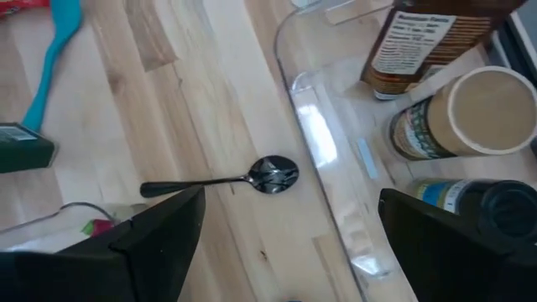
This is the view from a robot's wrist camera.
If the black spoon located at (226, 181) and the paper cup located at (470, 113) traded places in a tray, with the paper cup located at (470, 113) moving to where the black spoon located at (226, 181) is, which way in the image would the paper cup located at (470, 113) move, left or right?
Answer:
left
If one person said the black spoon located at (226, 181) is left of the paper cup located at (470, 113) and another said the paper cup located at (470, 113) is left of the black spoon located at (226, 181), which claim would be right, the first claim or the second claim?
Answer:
the first claim
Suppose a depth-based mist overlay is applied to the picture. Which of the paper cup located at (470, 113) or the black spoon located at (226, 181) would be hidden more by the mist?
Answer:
the black spoon
